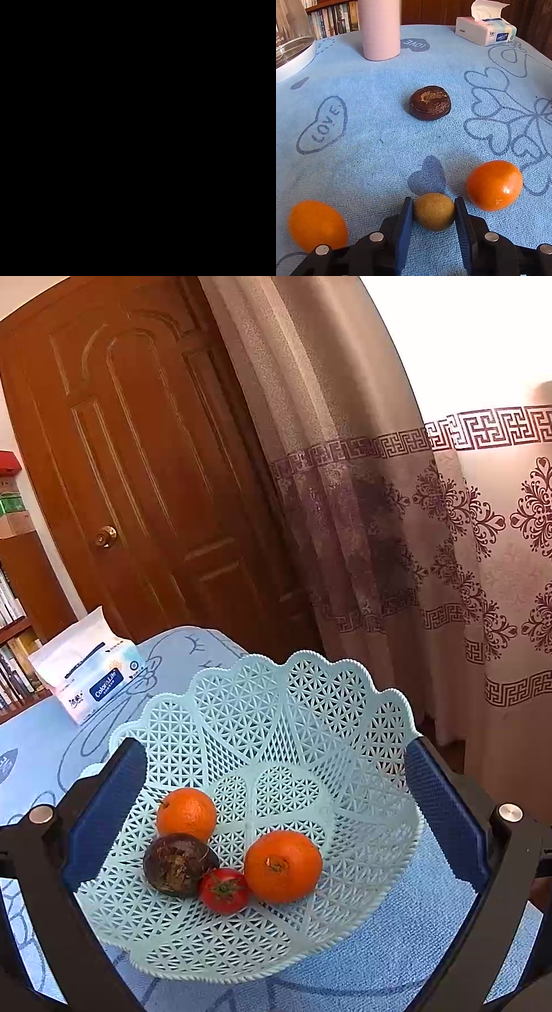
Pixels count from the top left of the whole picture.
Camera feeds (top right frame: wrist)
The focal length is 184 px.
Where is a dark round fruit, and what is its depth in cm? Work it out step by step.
Pixel: (430, 103)
Edges: (410, 110), (449, 96)
Size in the image = √((449 − 410)² + (110 − 96)²) = 41 px
True size ≈ 4.0 cm
Distance from the camera = focal length × true size ÷ size in the image = 184 × 4.0 ÷ 41 = 18.0 cm
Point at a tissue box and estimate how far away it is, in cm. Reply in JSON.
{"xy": [485, 31], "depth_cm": 29.9}
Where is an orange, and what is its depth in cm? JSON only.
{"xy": [494, 185], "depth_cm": 11.2}
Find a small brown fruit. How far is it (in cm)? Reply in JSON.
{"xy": [434, 212], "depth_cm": 10.7}
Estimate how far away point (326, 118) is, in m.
0.172
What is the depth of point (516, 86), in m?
0.235
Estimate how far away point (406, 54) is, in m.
0.269
